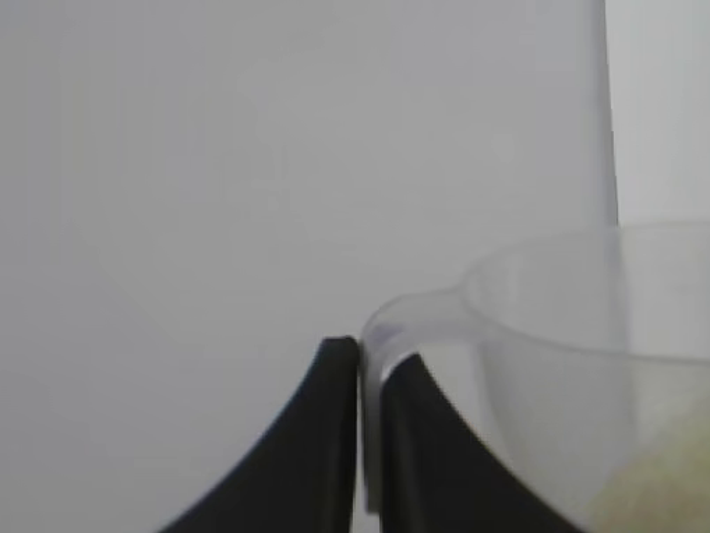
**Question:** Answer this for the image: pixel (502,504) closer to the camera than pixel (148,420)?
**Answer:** yes

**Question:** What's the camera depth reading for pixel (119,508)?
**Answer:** About 49.0 cm from the camera.

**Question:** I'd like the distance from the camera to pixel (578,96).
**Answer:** Maybe 60.8 cm.

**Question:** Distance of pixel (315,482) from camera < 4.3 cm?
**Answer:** no

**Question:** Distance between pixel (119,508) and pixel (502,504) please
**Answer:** approx 46.9 cm

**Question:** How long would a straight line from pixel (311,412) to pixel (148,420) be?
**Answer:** About 43.8 cm apart.

